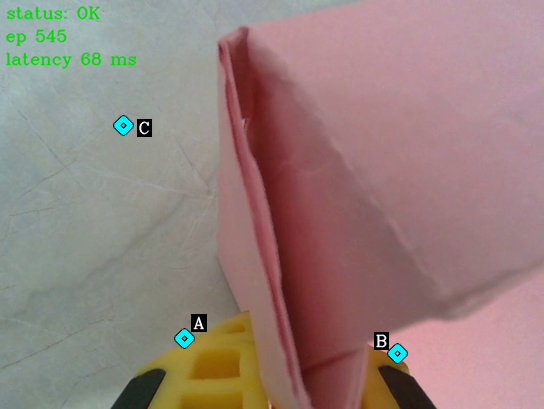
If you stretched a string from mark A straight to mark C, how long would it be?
3.3 in
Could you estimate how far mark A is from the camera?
4.8 in
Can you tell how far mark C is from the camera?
5.1 in
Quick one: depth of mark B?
5.6 in
